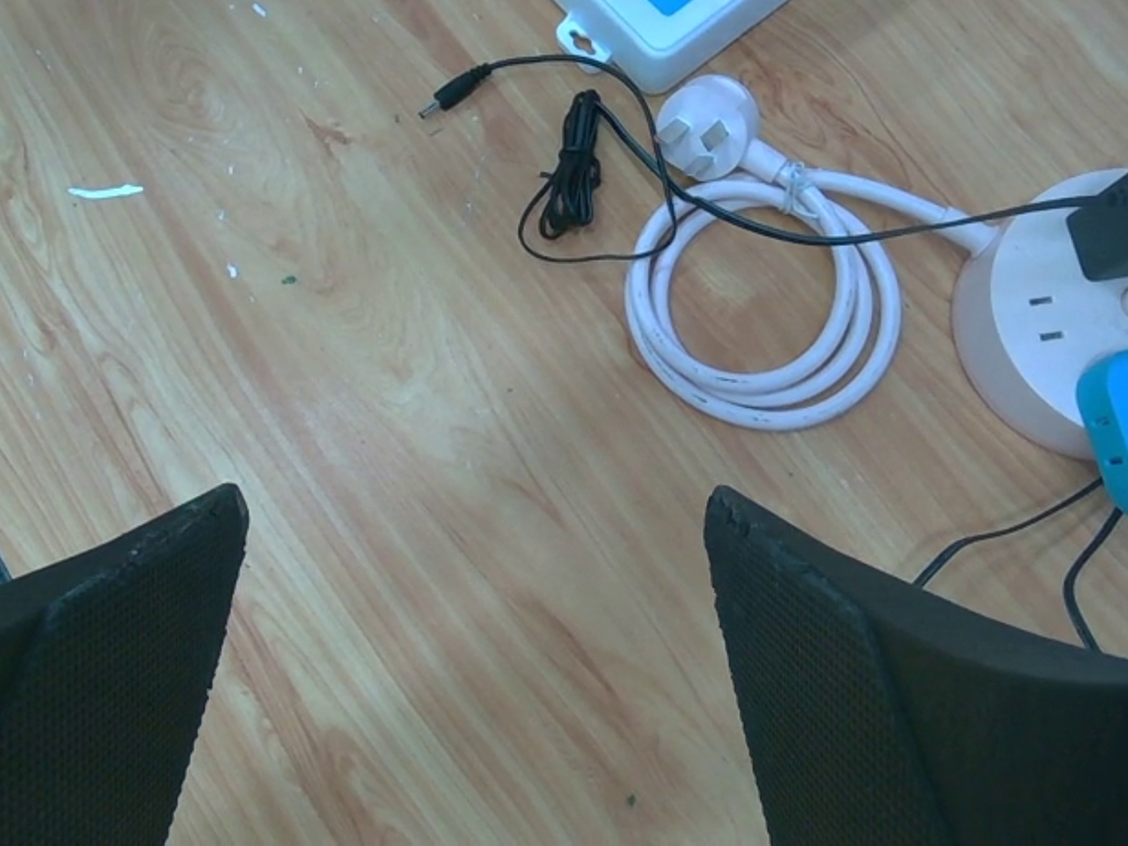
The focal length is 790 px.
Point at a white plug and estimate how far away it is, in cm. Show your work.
Location: (707, 118)
Edges: (666, 102), (747, 148)
Span in the image = √((747 − 666)² + (148 − 102)²) = 93 px
Real span ≈ 3.5 cm
Distance from the camera = focal length × real span / span in the image = 790 × 3.5 / 93 = 29.7 cm
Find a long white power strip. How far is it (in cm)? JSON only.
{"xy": [654, 17], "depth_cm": 30.2}
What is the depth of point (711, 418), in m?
0.297
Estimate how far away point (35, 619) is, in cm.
8.5
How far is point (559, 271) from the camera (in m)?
0.314
